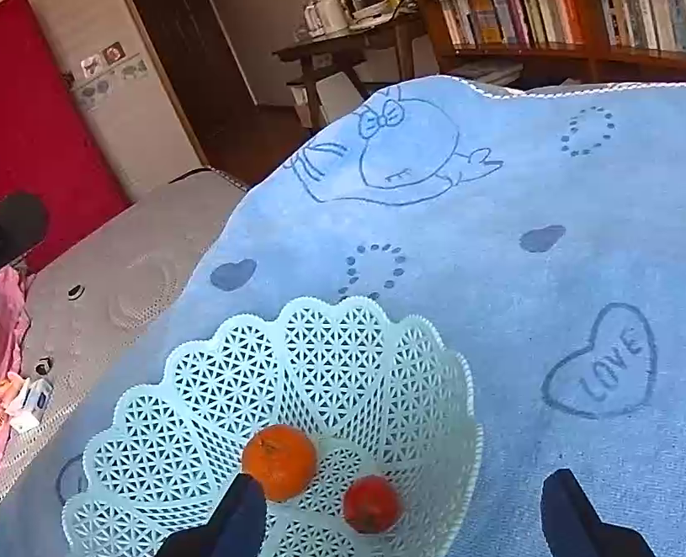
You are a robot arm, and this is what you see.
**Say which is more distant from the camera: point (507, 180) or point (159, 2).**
Point (159, 2).

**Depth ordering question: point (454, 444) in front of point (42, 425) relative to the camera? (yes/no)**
Yes.

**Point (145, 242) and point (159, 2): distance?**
4345 mm.

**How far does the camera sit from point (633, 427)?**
209 mm.

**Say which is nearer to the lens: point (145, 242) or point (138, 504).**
Point (138, 504).

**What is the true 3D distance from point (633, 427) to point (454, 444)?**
91 mm.

